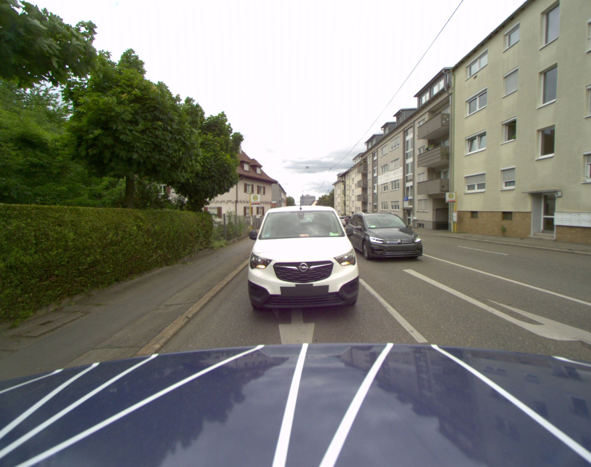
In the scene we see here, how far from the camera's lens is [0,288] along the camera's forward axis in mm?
3304

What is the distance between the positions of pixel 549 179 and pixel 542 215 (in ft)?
6.75

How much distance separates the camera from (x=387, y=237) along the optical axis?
26.9 feet

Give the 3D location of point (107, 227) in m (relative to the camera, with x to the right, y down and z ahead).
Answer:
(-3.65, -0.14, 5.05)

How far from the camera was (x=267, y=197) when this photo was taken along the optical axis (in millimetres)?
36188

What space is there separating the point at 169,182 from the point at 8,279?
3.59 metres

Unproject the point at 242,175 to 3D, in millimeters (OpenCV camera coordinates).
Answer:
(-6017, -6663, 28655)

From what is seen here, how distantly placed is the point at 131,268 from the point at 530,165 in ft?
61.7

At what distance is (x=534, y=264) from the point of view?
7.70 m

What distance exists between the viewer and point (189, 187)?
30.1 feet

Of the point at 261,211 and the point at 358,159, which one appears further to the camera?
the point at 358,159

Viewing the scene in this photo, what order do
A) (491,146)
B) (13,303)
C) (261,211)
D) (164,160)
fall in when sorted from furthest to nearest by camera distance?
(261,211), (491,146), (164,160), (13,303)

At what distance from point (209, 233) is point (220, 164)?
293 cm

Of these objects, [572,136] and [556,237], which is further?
[556,237]

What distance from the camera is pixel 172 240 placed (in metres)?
7.42

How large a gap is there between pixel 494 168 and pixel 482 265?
11900 mm

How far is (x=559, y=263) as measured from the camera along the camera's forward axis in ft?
26.3

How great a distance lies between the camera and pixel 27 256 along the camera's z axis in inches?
141

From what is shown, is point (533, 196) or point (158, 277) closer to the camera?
point (158, 277)

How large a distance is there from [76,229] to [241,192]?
26.2 meters

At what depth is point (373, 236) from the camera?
8338 mm

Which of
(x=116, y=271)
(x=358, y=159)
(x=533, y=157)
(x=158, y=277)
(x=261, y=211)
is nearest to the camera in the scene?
(x=116, y=271)

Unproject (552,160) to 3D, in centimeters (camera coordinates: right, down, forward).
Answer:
(1309, -374, 1201)
